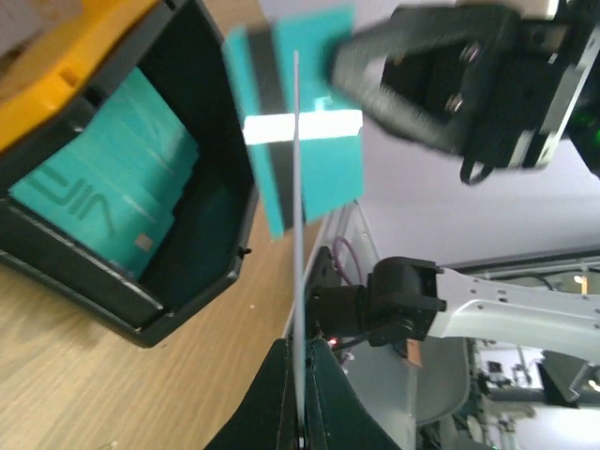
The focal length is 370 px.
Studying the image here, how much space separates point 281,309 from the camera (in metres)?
0.406

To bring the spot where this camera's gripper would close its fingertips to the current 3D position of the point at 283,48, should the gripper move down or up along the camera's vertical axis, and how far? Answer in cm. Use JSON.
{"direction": "up", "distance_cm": 9.9}

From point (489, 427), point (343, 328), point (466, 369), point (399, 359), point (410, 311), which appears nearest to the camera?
point (410, 311)

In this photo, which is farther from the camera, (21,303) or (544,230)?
(544,230)

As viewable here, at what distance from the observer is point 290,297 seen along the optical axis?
0.429 meters

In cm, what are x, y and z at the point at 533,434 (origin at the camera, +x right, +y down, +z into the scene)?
(186.8, 163.3, 289.0)

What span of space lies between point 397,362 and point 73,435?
70.3 cm

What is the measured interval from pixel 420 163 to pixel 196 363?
50.1cm

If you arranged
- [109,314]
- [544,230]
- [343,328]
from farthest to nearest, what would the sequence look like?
[544,230], [343,328], [109,314]

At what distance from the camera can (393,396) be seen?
0.731 meters

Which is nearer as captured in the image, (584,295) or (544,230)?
(584,295)

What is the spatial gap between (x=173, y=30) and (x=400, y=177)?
0.499 metres

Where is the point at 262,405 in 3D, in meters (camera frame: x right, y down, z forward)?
(-0.006, 0.029, 0.061)

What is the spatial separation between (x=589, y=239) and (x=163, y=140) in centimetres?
72.0

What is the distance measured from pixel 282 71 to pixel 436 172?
1.831ft

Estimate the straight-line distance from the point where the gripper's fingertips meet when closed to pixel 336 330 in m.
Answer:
0.346

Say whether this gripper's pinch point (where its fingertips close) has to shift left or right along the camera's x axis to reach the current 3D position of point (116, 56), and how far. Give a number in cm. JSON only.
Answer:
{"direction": "left", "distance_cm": 8.0}

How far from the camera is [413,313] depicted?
1.226ft

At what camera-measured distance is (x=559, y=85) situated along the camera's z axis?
0.153 m

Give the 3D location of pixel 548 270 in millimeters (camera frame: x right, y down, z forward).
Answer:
(465, 77, 677)

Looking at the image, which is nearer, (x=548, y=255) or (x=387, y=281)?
(x=387, y=281)

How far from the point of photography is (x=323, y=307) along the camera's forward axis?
0.437 meters

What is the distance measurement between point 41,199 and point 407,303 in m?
0.318

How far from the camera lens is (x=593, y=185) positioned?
577 mm

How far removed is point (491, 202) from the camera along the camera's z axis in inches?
25.34

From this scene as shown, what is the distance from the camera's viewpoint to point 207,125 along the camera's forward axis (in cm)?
29.2

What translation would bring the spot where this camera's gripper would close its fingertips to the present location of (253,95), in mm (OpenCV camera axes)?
(-17, -82, 36)
